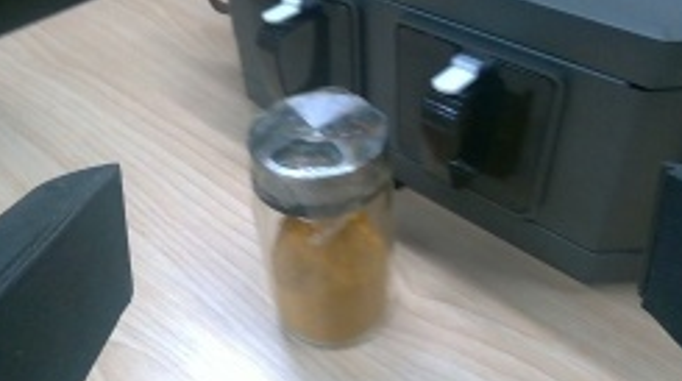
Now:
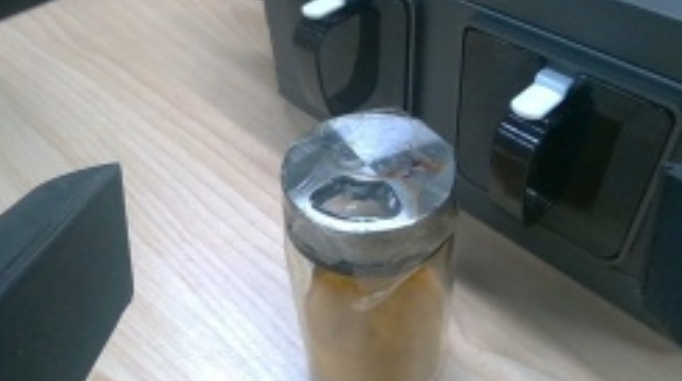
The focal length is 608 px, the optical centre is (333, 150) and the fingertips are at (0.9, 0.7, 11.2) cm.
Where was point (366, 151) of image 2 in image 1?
[315, 120]
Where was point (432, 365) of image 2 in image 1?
[381, 307]
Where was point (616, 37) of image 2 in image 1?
[512, 25]
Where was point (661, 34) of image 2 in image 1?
[545, 20]
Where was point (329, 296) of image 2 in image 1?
[291, 238]
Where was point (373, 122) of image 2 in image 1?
[321, 99]
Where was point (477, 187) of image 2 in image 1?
[415, 162]
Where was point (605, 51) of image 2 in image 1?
[503, 37]
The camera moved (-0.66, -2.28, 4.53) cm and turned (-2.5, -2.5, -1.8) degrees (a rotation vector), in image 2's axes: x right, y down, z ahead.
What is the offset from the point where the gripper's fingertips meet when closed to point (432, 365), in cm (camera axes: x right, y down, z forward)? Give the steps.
Match in image 1: (381, 307)
Lens distortion: small
With the camera's turn undone = (381, 307) rotated by (2.5, 2.5, 1.8) degrees = (403, 281)
Disparity in y = 281 - 365 = -84 px
Pixels from centre = 281 - 150 = 131 px
Depth = (focal length * move down - pixels from centre * move ahead) / disparity = (608 * (-2.28) - 131 * 4.53) / (-84) = (-1386.24 - 593.43) / (-84) = -1979.67 / (-84) = 23.6 cm
Right of the camera = (x - centre x) * depth / focal length = (432 - 333) * 23.6 / 608 = 3.8 cm
Down from the camera = (y - centre y) * depth / focal length = (365 - 150) * 23.6 / 608 = 8.3 cm
Offset = (right, down, depth) - fingertips = (3.8, 8.3, 23.6) - (0.9, 0.7, 11.2) = (2.9, 7.6, 12.4) cm
Would the fingertips close on that exact spot? no
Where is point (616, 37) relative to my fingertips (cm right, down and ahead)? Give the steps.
Match in image 1: (512, 25)
Lens distortion: small
With the camera's turn undone = (512, 25) rotated by (2.5, 2.5, 1.8) degrees = (548, 1)
Disparity in x = 548 - 616 = -68 px
Pixels from centre = 548 - 333 = 215 px
Depth = (focal length * move right - pixels from centre * move ahead) / disparity = (608 * (-0.66) - 215 * 4.53) / (-68) = (-401.28 - 973.95) / (-68) = -1375.23 / (-68) = 20.2 cm
Right of the camera = (x - centre x) * depth / focal length = (616 - 333) * 20.2 / 608 = 9.4 cm
Down from the camera = (y - centre y) * depth / focal length = (37 - 150) * 20.2 / 608 = -3.8 cm
Offset = (right, down, depth) - fingertips = (9.4, -3.8, 20.2) - (0.9, 0.7, 11.2) = (8.5, -4.5, 9.0) cm
Would the fingertips close on that exact spot? no
